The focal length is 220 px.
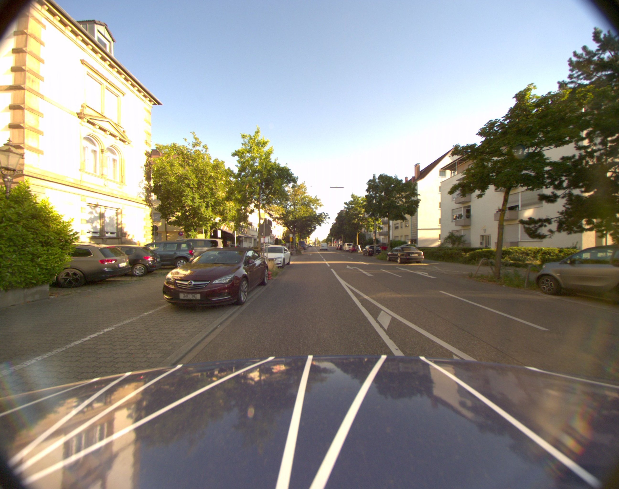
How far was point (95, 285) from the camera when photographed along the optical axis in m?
8.35

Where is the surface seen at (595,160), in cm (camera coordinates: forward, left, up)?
(971, -1273, 387)

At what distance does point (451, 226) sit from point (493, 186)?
73.2 feet

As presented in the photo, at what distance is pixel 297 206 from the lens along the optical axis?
35.7 metres

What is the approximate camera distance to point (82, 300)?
6.27m

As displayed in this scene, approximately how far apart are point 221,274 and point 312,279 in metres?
5.24

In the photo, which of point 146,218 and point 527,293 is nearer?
point 527,293

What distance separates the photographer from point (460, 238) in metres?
27.3

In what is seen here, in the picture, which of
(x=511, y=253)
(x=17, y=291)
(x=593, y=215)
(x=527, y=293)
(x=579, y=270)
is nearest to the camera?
(x=17, y=291)

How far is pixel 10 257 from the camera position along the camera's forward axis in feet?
15.8

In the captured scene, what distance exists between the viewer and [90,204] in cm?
1259

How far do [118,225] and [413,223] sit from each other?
39.8m

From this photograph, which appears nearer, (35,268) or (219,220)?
(35,268)

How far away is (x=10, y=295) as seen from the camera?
4923mm

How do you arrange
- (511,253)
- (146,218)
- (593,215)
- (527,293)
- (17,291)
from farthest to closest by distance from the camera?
(146,218)
(511,253)
(593,215)
(527,293)
(17,291)

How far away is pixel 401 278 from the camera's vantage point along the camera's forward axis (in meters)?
10.4

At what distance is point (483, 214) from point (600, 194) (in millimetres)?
16925

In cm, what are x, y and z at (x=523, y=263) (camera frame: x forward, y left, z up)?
(1444, -1411, -106)

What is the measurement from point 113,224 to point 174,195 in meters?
5.36

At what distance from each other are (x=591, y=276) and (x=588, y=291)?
0.41 m

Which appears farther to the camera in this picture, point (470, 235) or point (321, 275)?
point (470, 235)

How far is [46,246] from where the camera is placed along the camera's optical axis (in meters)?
5.40

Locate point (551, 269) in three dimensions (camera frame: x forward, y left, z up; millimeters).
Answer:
(6596, -7310, -672)
